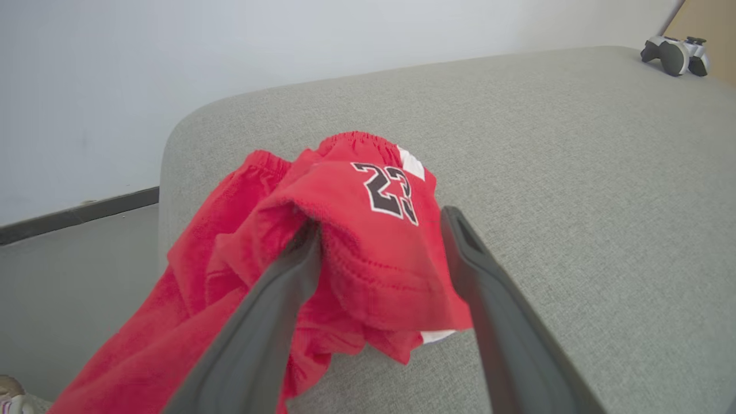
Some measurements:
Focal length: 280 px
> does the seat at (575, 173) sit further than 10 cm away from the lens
Yes
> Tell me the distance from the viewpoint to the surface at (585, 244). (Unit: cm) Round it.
23 cm
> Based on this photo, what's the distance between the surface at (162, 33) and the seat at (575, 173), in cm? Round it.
65 cm
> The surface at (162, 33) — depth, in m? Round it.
0.47 m
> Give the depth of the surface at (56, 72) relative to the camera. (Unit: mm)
441 mm
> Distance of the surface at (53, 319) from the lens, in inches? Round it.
20 in
